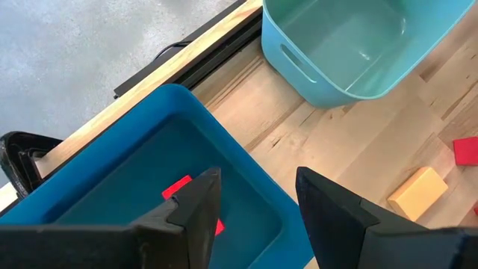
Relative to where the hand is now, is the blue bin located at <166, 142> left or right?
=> left
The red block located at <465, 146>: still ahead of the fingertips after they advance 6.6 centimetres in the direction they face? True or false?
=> true
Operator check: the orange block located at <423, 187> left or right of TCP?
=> right
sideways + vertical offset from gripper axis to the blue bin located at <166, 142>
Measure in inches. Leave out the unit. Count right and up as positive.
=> (-3.5, -1.5)
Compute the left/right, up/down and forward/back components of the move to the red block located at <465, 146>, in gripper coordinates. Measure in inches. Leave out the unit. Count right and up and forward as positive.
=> (9.8, -1.9, 6.3)
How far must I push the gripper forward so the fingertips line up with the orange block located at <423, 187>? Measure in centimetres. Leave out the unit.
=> 13.1
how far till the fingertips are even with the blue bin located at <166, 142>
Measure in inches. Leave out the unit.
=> 5.6
